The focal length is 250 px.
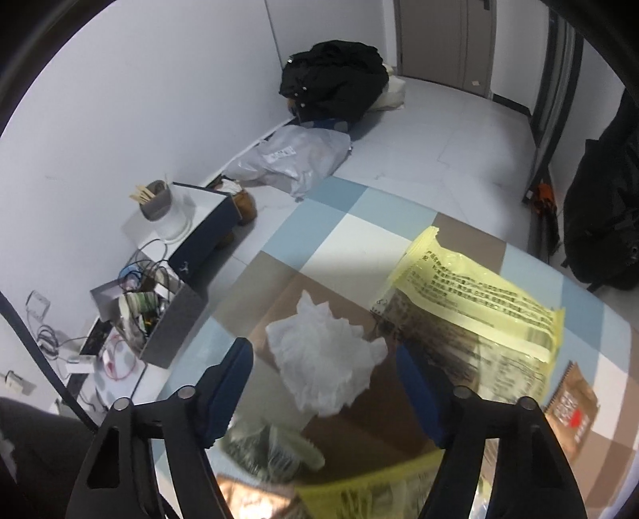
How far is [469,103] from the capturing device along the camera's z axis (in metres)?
1.223

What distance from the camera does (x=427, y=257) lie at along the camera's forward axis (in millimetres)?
149

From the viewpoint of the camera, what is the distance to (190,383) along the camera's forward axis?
0.137 m

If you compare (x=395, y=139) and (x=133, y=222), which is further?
(x=395, y=139)

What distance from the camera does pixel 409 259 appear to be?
0.493ft

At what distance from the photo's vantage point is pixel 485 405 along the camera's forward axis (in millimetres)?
61

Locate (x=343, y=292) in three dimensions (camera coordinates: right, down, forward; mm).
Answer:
(11, 10, 156)

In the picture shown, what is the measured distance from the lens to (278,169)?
73.9cm

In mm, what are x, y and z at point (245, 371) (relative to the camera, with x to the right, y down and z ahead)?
(-34, 40, 96)

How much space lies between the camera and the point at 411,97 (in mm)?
1265

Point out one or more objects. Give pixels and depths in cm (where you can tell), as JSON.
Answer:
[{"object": "yellow snack wrapper", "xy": [475, 295], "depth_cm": 13.4}, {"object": "yellow bag", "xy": [359, 491]}, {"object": "plastic bag", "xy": [295, 159], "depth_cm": 74.1}, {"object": "brown packet", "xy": [571, 411]}]

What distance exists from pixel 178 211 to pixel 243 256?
0.810ft

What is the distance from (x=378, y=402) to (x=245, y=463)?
3.20 inches

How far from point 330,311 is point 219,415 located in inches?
3.72

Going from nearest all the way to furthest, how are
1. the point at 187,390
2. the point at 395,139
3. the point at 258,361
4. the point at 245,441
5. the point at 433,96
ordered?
1. the point at 187,390
2. the point at 245,441
3. the point at 258,361
4. the point at 395,139
5. the point at 433,96

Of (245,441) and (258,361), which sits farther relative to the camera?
(258,361)

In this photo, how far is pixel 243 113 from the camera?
80.5cm

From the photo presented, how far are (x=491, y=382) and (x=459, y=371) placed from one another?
0.069 feet
